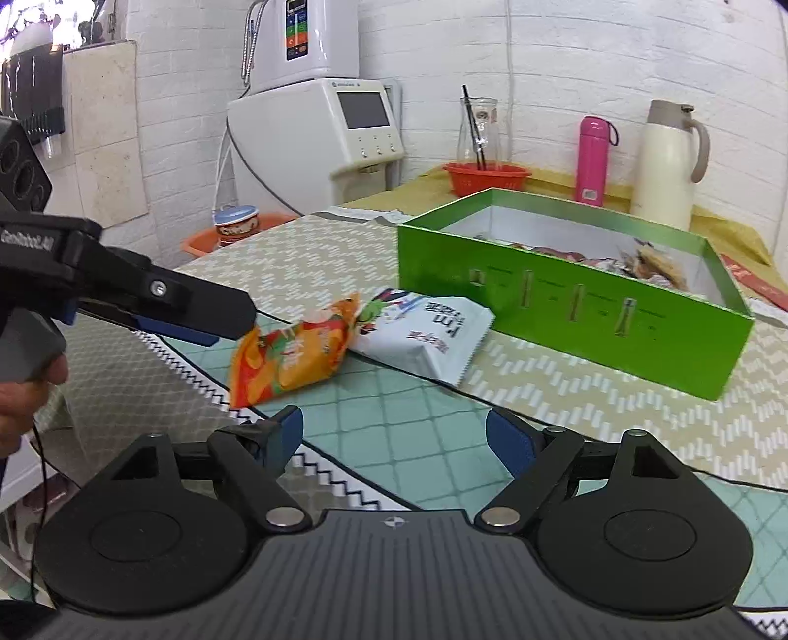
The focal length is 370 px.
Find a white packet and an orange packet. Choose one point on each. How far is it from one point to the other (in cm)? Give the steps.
White packet: at (419, 334), depth ~ 23.2 cm
Orange packet: at (302, 354), depth ~ 22.4 cm
Difference across the image ~ 7.5 cm
Depth difference = 23.2 - 22.4 = 0.8 cm
Straight-line distance = sqrt(difference across the image**2 + depth difference**2) = sqrt(7.5**2 + 0.8**2) = 7.5 cm
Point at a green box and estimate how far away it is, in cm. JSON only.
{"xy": [679, 340], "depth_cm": 18.8}
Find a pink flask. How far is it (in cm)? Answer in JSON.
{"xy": [597, 132], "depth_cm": 56.6}
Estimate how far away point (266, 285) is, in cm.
36.6
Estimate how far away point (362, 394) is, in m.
0.22
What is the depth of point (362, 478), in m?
0.17
